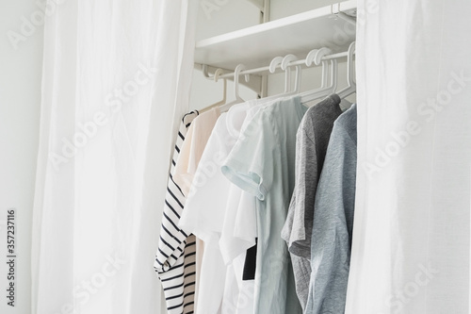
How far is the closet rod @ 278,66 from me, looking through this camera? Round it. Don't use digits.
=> Seven feet
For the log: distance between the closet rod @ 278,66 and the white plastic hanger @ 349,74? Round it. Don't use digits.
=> One foot
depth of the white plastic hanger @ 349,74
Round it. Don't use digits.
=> Six feet
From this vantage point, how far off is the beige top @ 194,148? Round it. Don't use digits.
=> Seven feet
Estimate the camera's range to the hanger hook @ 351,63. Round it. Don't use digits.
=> Six feet
